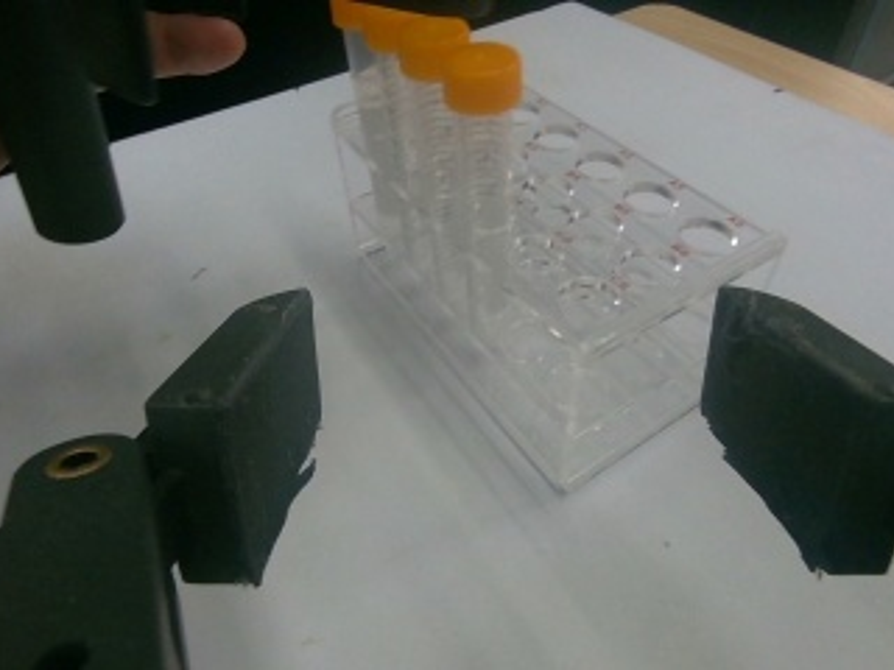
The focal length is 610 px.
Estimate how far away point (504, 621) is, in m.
0.18
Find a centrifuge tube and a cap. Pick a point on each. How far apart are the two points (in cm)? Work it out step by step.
Centrifuge tube: at (484, 65), depth ~ 15.2 cm
Cap: at (375, 32), depth ~ 18.1 cm
Difference across the image ~ 3.9 cm
Depth difference = 18.1 - 15.2 = 2.9 cm
Total distance = sqrt(difference across the image**2 + depth difference**2) = sqrt(3.9**2 + 2.9**2) = 4.9 cm
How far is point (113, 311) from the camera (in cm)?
26.9
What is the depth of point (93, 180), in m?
0.20
